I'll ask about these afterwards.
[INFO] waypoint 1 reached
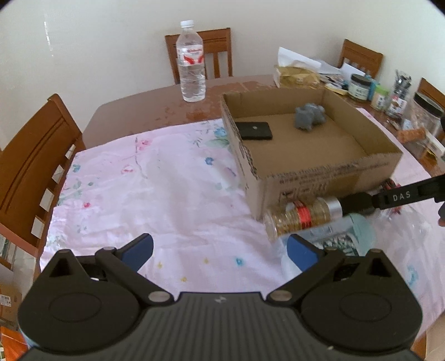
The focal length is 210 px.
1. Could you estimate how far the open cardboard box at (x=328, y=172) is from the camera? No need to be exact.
21 centimeters.
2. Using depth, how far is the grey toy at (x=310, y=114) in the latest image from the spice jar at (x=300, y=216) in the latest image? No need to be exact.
23 centimeters.
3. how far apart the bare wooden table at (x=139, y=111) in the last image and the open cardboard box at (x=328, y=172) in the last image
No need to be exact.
49 centimeters.
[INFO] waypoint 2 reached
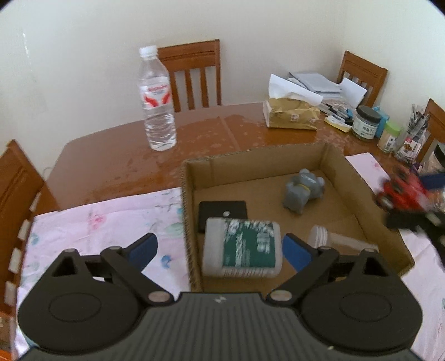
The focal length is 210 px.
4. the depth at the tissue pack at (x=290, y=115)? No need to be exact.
45 centimeters.
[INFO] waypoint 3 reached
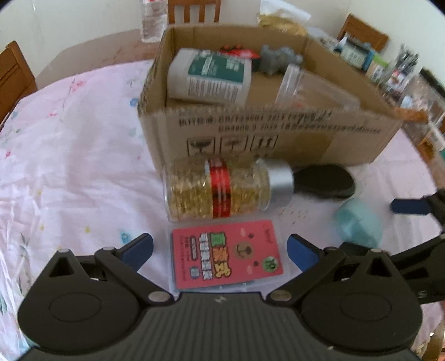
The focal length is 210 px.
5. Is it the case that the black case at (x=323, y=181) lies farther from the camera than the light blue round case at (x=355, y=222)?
Yes.
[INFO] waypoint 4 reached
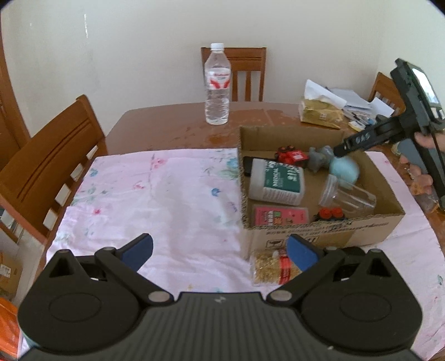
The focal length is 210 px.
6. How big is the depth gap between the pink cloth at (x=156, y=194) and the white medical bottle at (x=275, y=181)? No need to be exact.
6 centimeters.
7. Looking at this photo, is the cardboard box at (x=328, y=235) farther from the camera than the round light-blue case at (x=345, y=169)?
No.
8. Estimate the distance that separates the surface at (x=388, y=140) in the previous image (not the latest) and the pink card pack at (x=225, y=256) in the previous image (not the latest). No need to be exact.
21 centimeters.
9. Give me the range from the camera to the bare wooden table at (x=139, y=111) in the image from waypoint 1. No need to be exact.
50 centimeters.
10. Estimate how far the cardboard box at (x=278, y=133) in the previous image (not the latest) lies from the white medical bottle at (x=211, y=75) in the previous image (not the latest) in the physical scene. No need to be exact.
9 centimeters.
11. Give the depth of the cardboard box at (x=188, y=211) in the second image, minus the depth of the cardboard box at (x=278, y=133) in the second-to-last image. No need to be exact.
9 centimeters.
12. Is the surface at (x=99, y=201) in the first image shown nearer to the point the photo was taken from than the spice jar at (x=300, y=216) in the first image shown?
No.
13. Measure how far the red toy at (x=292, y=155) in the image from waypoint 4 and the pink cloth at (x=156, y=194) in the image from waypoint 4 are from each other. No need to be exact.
26 centimeters.
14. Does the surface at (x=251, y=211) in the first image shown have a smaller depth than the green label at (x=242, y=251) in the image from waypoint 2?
No.
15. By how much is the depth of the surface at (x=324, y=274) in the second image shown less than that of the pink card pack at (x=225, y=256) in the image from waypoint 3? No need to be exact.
7 centimeters.
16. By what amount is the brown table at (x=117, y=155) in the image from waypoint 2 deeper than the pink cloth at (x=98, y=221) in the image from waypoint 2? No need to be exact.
13 centimeters.
